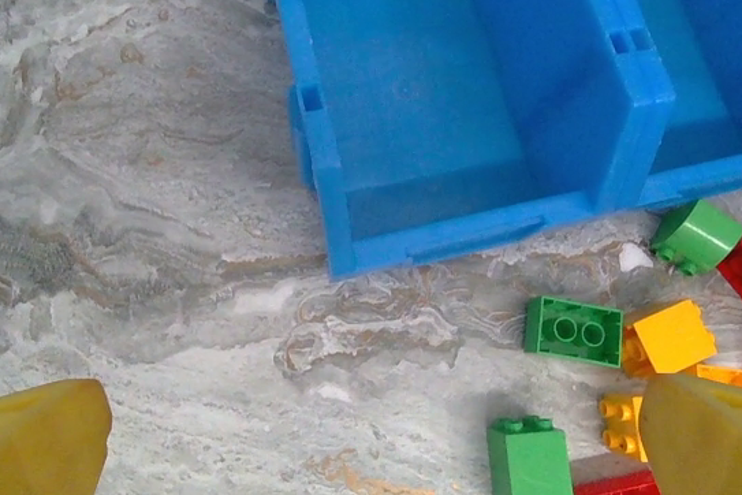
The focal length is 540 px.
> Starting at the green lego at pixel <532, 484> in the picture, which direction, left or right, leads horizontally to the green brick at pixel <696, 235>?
Right.
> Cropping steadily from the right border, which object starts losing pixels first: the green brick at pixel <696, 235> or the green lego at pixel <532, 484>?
The green brick.
